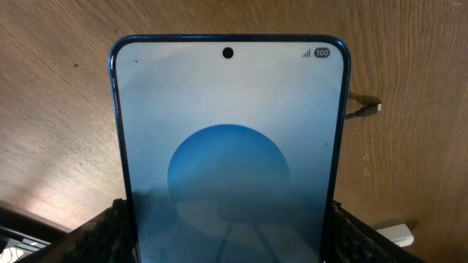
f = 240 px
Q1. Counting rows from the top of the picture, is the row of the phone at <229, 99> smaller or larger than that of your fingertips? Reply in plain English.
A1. The row number is smaller for the phone at <229, 99>.

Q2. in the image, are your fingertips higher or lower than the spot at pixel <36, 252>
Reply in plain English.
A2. The fingertips are higher in the image.

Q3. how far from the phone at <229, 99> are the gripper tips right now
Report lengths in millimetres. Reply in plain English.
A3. Straight-line range from the fingertips to the phone at <229, 99>: 48 millimetres.

